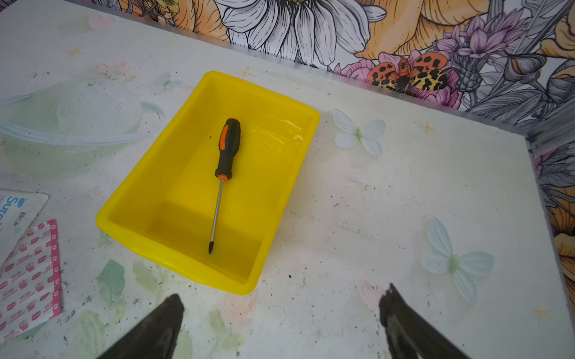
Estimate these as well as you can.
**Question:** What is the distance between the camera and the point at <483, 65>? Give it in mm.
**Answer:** The estimated depth of the point at <483, 65> from the camera is 364 millimetres.

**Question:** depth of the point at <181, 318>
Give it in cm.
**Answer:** The camera is separated from the point at <181, 318> by 9.2 centimetres.

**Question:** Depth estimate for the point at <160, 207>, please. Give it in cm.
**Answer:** The point at <160, 207> sits 28.1 centimetres from the camera.

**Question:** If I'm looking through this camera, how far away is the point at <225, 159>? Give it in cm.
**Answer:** In camera coordinates, the point at <225, 159> has a depth of 29.7 centimetres.

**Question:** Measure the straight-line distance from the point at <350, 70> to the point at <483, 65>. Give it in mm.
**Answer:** The point at <350, 70> and the point at <483, 65> are 230 millimetres apart.

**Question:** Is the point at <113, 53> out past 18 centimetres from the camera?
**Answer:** Yes.

